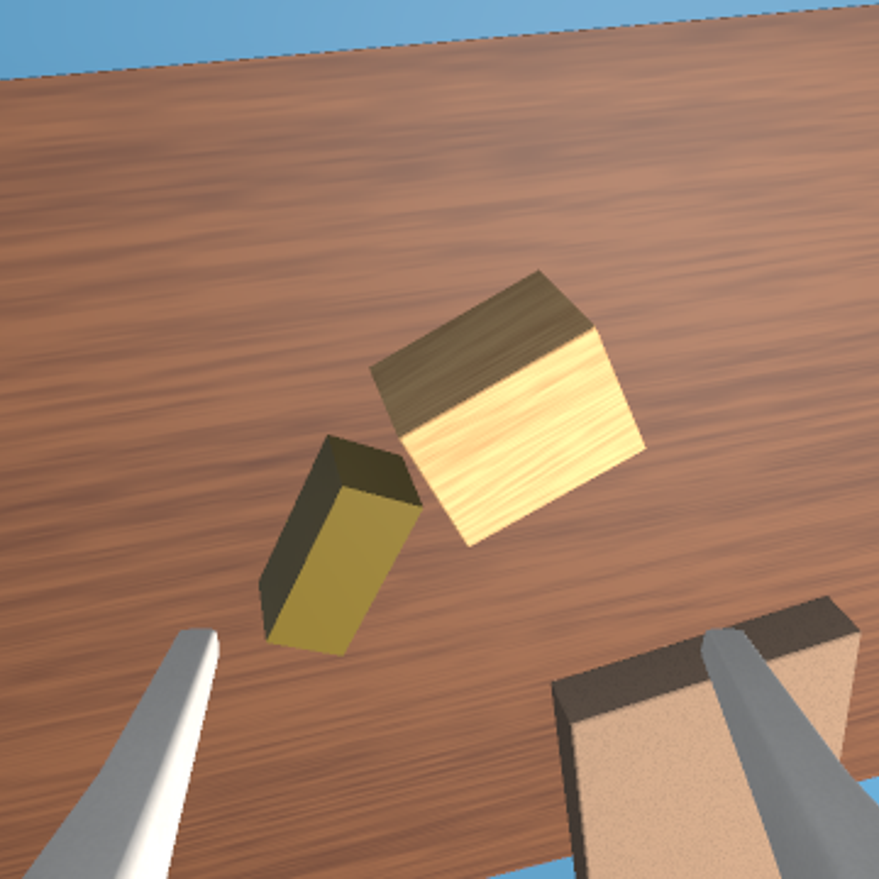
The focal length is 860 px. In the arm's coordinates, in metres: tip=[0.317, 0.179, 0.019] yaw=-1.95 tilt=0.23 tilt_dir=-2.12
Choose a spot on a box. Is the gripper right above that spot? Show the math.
Box: pixel (680, 755)
Where the gripper would land: (349, 356)
Gap right in the image ≈ 0.125 m
Gap up in the image ≈ -0.179 m
Image right, in the arm's axes = (cos(yaw), sin(yaw)) = (cos(-1.95), sin(-1.95)) = (-0.370, -0.929)
Image up, in the arm's axes = (-sin(yaw), cos(yaw)) = (0.929, -0.370)
Move = gap right × image right + gap up × image up = 0.125 × (-0.370, -0.929) + (-0.179) × (0.929, -0.370) = (-0.213, -0.050) m
Target = tip + move = (0.317, 0.179) + (-0.213, -0.050) = (0.104, 0.129) m
Distance to move = √((-0.213)² + (-0.050)²) = 0.219 m
Lined up (within 0.02 m)? 0.219 ≥ 0.02, so no
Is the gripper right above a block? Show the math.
Block: pixel (509, 406)
Where the gripper would land: (349, 356)
Gap right in the image ≈ 0.033 m
Gap up in the image ≈ 0.003 m
Image right, in the arm's axes = (cos(yaw), sin(yaw)) = (cos(-1.95), sin(-1.95)) = (-0.370, -0.929)
Image up, in the arm's axes = (-sin(yaw), cos(yaw)) = (0.929, -0.370)
Move = gap right × image right + gap up × image up = 0.033 × (-0.370, -0.929) + 0.003 × (0.929, -0.370) = (-0.009, -0.032) m
Target = tip + move = (0.317, 0.179) + (-0.009, -0.032) = (0.308, 0.147) m
Distance to move = √((-0.009)² + (-0.032)²) = 0.033 m
Lined up (within 0.02 m)? 0.033 ≥ 0.02, so no
